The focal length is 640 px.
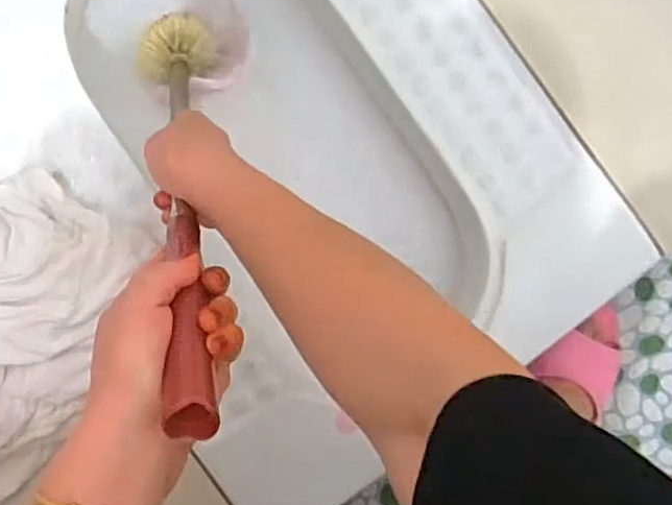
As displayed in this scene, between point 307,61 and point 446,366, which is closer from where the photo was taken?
point 446,366

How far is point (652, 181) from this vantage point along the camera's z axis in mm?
645

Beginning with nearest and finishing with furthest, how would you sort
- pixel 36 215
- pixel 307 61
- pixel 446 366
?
pixel 446 366, pixel 36 215, pixel 307 61

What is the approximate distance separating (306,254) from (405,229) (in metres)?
0.300

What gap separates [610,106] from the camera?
645 millimetres

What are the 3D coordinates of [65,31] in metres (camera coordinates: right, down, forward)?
(-0.238, -0.193, 0.522)

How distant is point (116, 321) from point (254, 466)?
0.266 metres

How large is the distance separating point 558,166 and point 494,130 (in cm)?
6.1

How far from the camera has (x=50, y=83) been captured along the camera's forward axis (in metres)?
0.520

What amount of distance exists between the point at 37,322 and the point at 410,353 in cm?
32.8

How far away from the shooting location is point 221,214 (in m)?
0.403

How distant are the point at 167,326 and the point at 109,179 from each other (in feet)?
0.808

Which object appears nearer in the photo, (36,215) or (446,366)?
(446,366)

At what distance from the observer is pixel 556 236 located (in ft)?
1.984

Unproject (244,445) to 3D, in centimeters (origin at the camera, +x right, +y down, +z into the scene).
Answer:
(-8.2, 16.4, 54.3)

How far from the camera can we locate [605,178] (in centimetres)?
59.5

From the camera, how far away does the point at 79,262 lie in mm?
491

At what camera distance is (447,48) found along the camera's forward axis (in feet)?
1.937

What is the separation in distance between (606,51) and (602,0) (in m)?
0.047

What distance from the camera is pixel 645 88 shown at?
0.641 metres

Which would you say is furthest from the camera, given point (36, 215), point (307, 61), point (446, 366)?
point (307, 61)

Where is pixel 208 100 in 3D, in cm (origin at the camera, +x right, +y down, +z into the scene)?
(-14.5, -16.7, 68.4)
